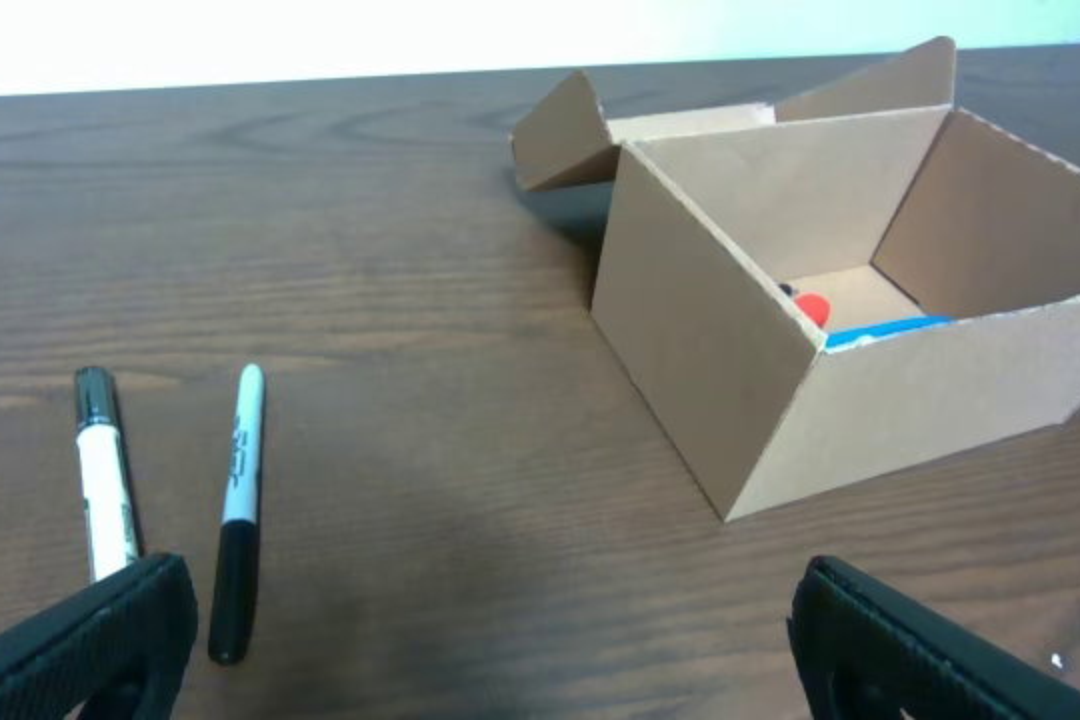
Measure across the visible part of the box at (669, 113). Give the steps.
Real size: about 22.9 cm
Endpoints: (512, 137), (953, 72)
Size in pixels = sqrt((953 - 512)^2 + (137 - 72)^2) = 446 px
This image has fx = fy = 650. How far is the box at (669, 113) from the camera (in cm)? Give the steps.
Depth = focal length * real size / size in pixels = 650 * 22.9 / 446 = 33.4 cm
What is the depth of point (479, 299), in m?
0.358
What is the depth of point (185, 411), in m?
0.293
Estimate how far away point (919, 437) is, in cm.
26.4
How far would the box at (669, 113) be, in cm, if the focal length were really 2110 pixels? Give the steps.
Depth = focal length * real size / size in pixels = 2110 * 22.9 / 446 = 108.3 cm
